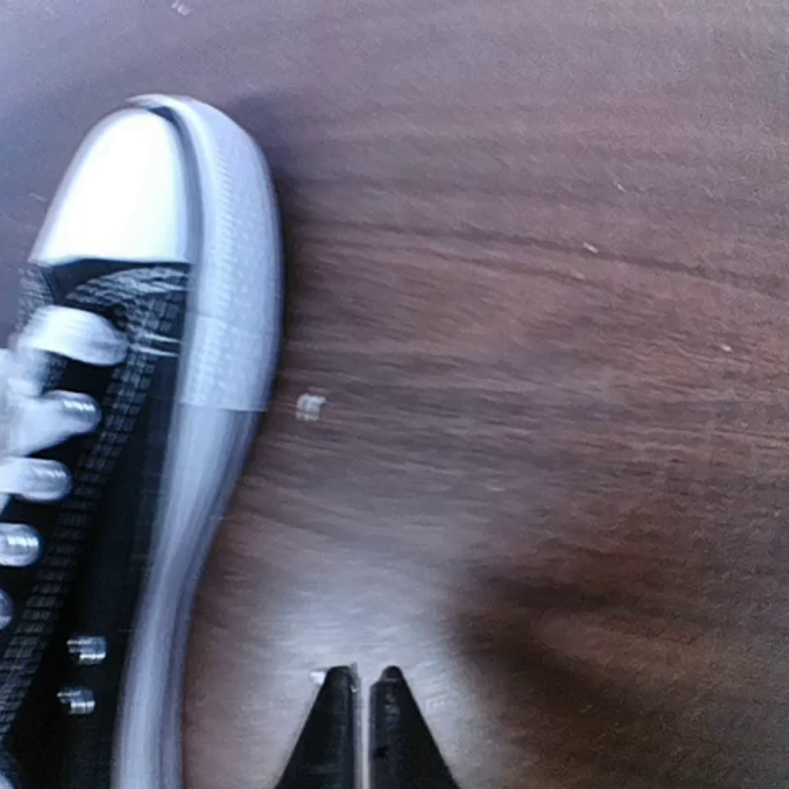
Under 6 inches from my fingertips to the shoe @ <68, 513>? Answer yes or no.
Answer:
yes
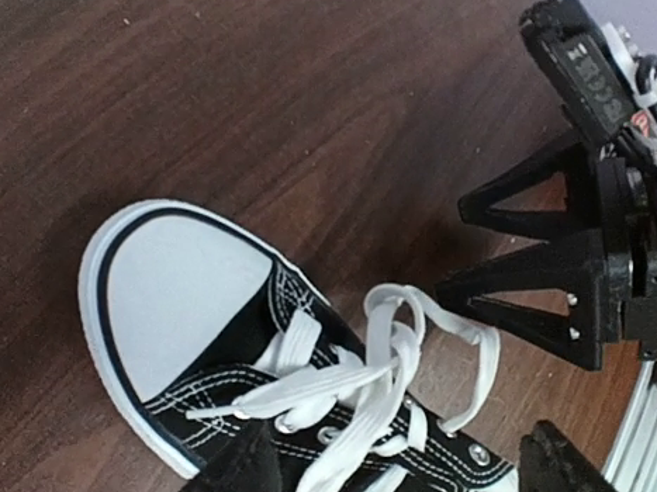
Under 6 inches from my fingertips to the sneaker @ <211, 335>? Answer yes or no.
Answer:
yes
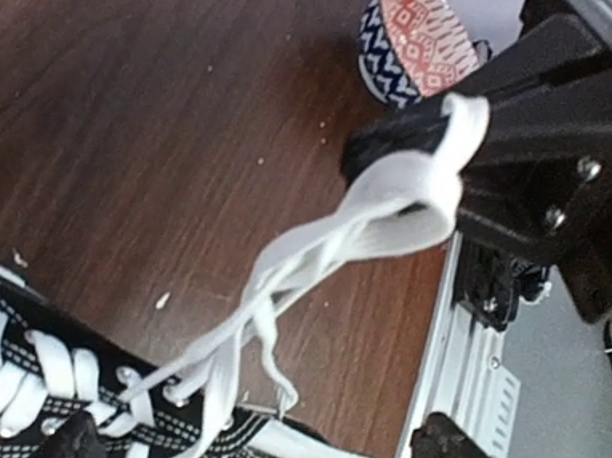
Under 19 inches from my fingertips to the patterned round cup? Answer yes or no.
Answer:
yes
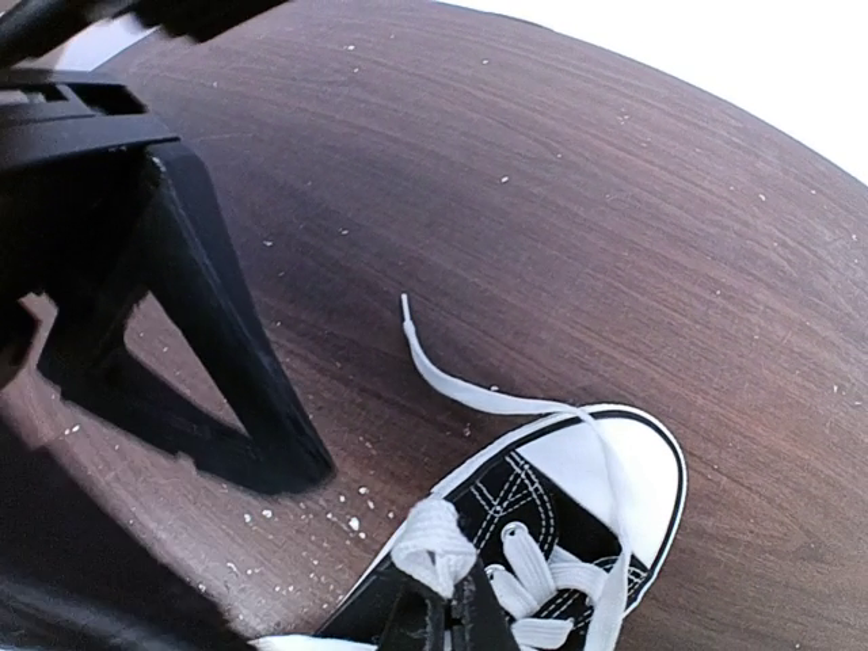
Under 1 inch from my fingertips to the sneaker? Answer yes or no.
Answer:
no
